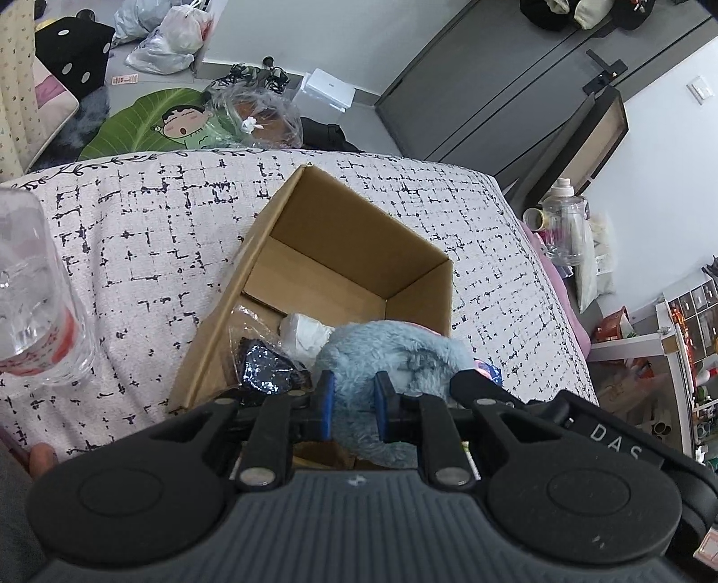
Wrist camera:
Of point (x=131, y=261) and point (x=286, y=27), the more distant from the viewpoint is point (x=286, y=27).
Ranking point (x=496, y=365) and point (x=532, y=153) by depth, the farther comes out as point (x=532, y=153).
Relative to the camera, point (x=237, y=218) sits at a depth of 291 millimeters.
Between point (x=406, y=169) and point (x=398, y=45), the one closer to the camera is point (x=406, y=169).
